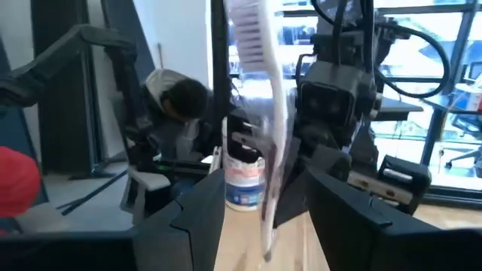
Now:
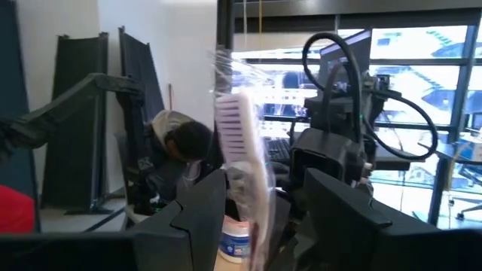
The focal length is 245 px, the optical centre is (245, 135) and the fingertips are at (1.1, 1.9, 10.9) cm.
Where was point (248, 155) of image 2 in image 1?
[268, 65]
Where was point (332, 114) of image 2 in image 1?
[343, 47]
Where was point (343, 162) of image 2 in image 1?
[355, 93]
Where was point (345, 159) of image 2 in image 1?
[357, 90]
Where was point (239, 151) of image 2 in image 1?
[258, 59]
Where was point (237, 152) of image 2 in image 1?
[256, 60]
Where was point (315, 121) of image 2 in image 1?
[324, 55]
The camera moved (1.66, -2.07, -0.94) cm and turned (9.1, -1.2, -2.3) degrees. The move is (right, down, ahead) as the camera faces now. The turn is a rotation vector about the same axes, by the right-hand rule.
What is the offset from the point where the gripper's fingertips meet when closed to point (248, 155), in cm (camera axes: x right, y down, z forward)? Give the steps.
Same point in image 1: (268, 65)
Lens distortion: small
With the camera's turn undone = (268, 65) rotated by (-9.1, 1.2, 2.3) degrees = (274, 107)
Disparity in y = 107 − 155 = -48 px
Pixels from centre = 107 − 135 = -28 px
Depth = (focal length × move down − pixels from centre × move ahead) ÷ disparity = (245 × (-2.07) − (-28) × (-0.94)) ÷ (-48) = (-507.15 − 26.32) ÷ (-48) = -533.47 ÷ (-48) = 11.1 cm
Right of the camera = (x − centre x) × depth ÷ focal length = (248 − 245) × 11.1 ÷ 245 = 0.1 cm
Down from the camera = (y − centre y) × depth ÷ focal length = (155 − 135) × 11.1 ÷ 245 = 0.9 cm
From the fingertips = (right, down, depth) − fingertips = (0.1, 0.9, 11.1) − (1.1, 1.9, 10.9) = (-1.0, -1.0, 0.2) cm
Between the fingers? yes
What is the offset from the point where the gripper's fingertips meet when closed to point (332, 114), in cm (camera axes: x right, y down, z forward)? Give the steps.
Same point in image 1: (343, 47)
Lens distortion: small
With the camera's turn undone = (343, 47) rotated by (-9.1, 1.2, 2.3) degrees = (347, 92)
Disparity in y = 92 − 114 = -22 px
Pixels from centre = 92 − 135 = -43 px
Depth = (focal length × move down − pixels from centre × move ahead) ÷ disparity = (245 × (-2.07) − (-43) × (-0.94)) ÷ (-22) = (-507.15 − 40.42) ÷ (-22) = -547.57 ÷ (-22) = 24.9 cm
Right of the camera = (x − centre x) × depth ÷ focal length = (332 − 245) × 24.9 ÷ 245 = 8.8 cm
Down from the camera = (y − centre y) × depth ÷ focal length = (114 − 135) × 24.9 ÷ 245 = -2.1 cm
From the fingertips = (right, down, depth) − fingertips = (8.8, -2.1, 24.9) − (1.1, 1.9, 10.9) = (7.7, -4.0, 14.0) cm
Between the fingers? no
